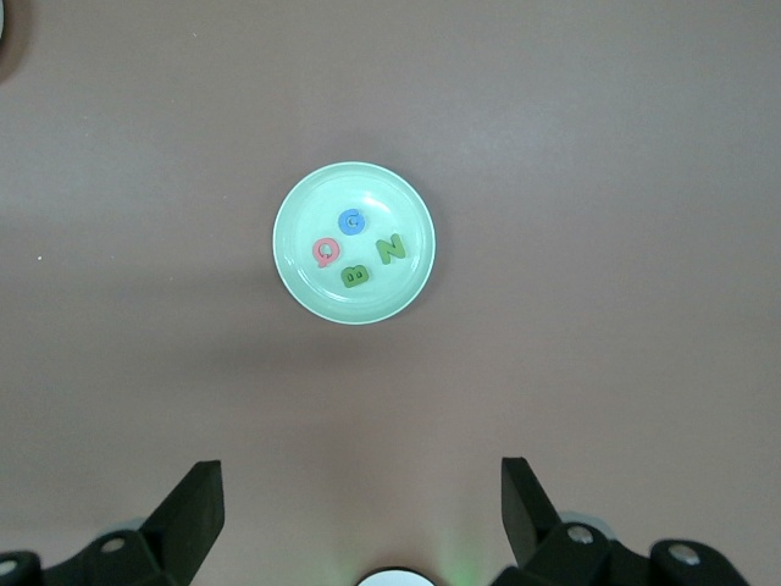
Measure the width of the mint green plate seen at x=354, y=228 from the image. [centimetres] ~19.7 cm
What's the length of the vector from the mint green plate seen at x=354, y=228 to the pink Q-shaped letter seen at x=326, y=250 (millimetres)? ~46 mm
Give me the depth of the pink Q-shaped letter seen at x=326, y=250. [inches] ~23.6 in
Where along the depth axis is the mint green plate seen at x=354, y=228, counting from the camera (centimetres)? ~59.2 cm
